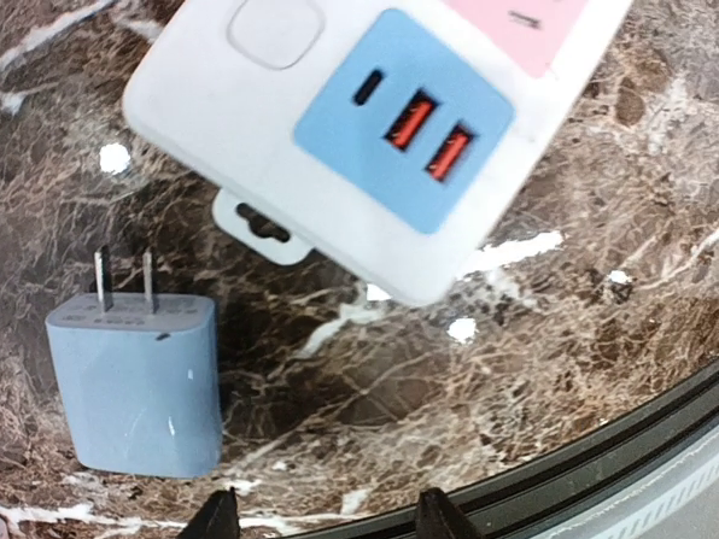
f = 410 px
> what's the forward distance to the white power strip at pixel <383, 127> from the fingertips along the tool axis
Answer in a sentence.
In the pointing direction, the distance still to close between the jaws and the white power strip at pixel <383, 127> is 15 millimetres.
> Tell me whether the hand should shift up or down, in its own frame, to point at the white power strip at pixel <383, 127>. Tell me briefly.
Shift up.
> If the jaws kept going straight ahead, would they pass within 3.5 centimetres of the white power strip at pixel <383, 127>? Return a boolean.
false
